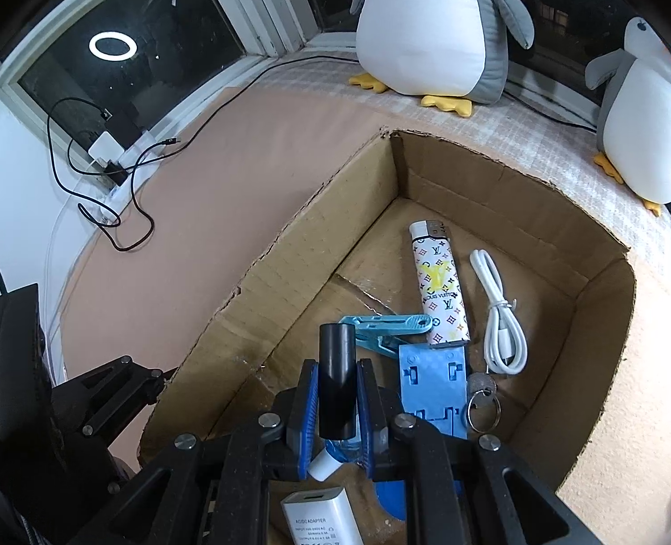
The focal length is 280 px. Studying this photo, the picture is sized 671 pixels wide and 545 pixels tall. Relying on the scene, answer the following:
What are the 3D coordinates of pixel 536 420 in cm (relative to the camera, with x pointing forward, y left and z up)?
(10.5, -11.1, -7.8)

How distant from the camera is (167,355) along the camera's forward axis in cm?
20.4

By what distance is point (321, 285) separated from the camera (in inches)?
7.28

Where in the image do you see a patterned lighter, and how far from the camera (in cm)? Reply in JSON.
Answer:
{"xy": [437, 289], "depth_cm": 14.6}

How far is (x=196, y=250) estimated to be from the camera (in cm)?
24.3

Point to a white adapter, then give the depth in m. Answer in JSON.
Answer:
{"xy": [321, 526], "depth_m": 0.099}

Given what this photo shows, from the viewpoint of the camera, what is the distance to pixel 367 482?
0.124 meters

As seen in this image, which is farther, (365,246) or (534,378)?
(365,246)

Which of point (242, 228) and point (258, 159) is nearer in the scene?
point (242, 228)

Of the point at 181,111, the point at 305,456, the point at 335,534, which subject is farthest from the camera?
the point at 181,111

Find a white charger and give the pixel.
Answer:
[104, 149]

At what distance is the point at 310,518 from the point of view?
102 mm

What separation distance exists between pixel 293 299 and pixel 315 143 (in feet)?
0.575

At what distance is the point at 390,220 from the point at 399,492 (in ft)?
0.567

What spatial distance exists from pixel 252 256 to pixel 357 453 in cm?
16.5

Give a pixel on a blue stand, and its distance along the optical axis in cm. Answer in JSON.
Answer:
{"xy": [432, 384], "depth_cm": 13.4}

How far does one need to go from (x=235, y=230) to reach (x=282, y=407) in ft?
0.620

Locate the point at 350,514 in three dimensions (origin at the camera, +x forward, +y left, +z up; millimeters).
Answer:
(107, -8, -131)

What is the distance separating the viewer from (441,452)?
0.058m

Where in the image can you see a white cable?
(501, 317)

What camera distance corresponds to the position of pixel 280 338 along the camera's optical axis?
7.06 inches

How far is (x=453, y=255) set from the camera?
170mm

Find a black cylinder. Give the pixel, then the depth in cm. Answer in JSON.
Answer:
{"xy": [336, 379], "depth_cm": 11.1}
